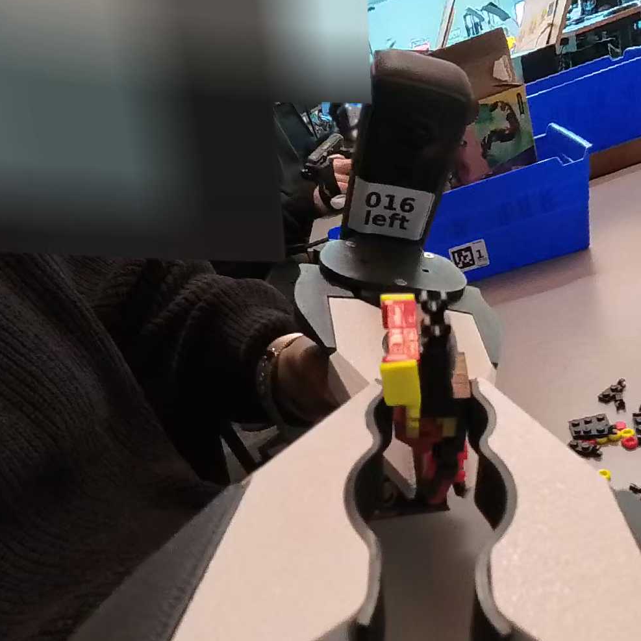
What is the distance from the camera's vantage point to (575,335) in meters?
0.41

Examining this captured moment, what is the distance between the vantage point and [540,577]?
65mm

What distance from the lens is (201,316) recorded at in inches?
15.74

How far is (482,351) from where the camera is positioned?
0.21 metres

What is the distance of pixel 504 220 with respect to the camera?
55.7 cm

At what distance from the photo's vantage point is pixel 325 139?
50.30 inches

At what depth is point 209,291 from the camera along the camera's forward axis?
0.41 meters

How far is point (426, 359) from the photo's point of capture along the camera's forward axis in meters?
0.12

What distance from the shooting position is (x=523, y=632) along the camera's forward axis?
0.06 metres
